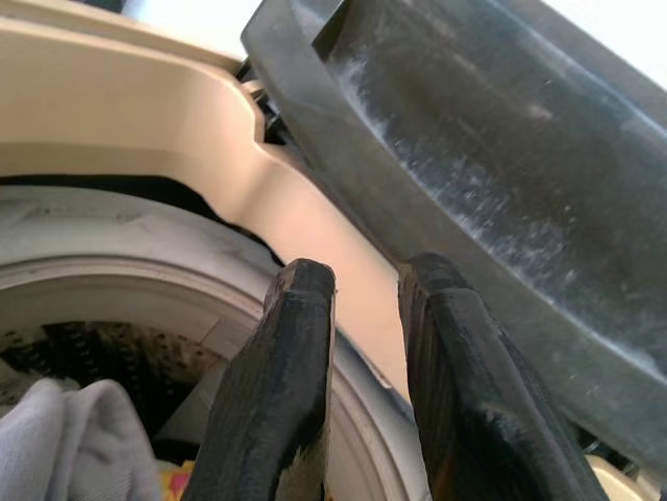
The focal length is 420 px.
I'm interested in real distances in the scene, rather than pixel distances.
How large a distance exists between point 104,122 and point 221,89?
0.267 ft

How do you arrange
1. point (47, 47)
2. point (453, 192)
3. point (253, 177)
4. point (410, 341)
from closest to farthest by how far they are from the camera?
point (410, 341)
point (47, 47)
point (453, 192)
point (253, 177)

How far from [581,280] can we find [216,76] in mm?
276

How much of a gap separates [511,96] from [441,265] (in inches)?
8.40

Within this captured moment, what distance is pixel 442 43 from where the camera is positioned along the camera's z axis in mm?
271

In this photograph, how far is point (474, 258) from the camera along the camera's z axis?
0.26 meters

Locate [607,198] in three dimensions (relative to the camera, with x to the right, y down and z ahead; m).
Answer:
(0.162, -0.027, 0.245)

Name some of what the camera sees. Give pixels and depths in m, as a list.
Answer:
- dark raised lid [500, 135]: 0.266 m
- drum [134, 283]: 0.324 m

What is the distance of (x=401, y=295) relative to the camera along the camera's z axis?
0.10m

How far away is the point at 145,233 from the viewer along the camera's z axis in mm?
325

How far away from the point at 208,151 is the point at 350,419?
9.62 inches

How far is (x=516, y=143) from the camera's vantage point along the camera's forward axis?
0.26 meters

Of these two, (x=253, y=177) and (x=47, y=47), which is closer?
(x=47, y=47)

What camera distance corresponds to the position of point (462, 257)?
0.873 ft

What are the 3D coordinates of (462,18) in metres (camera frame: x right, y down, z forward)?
(0.082, -0.143, 0.262)

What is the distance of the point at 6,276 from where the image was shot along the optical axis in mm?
267

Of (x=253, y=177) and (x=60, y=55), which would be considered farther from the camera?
(x=253, y=177)

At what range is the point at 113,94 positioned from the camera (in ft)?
0.84
